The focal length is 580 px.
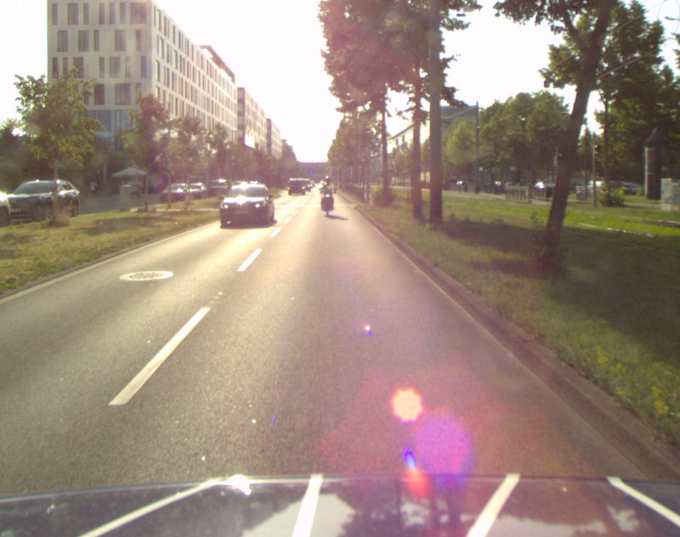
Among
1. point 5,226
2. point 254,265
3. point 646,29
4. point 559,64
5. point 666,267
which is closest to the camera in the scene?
point 666,267

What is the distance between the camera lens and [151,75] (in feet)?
231

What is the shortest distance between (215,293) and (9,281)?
360 cm

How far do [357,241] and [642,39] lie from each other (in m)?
19.8

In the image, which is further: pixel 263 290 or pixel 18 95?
pixel 18 95

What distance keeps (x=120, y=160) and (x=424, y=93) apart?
63.5 meters

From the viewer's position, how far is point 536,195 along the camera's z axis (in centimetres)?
4080

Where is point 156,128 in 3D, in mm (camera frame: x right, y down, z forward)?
(-9103, -6867, 27429)

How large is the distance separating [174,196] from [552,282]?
125 ft

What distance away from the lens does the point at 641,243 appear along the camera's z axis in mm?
13274

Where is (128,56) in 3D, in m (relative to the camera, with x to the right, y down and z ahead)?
(-27.35, -27.10, 70.20)

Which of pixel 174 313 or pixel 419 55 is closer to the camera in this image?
pixel 174 313

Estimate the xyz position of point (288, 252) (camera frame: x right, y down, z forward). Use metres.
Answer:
(-1.25, -0.43, 13.68)

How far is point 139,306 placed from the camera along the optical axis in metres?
7.99

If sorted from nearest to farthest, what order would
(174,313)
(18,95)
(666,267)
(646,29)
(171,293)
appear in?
(174,313), (171,293), (666,267), (18,95), (646,29)

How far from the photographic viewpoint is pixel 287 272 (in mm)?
10664

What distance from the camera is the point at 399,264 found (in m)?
11.4

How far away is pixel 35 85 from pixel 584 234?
16676 mm

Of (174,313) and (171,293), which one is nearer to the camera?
(174,313)

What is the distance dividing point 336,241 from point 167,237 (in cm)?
521

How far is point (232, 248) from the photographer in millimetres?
14447

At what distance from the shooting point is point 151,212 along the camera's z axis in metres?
28.0

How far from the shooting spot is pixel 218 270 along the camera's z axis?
36.1 ft
